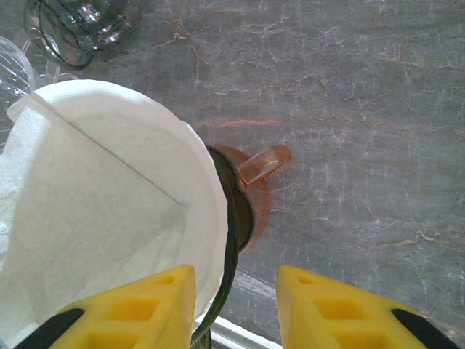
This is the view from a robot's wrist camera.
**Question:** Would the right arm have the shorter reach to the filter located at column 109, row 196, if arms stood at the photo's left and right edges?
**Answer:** no

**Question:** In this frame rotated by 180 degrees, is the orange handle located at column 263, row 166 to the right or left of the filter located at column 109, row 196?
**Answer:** left

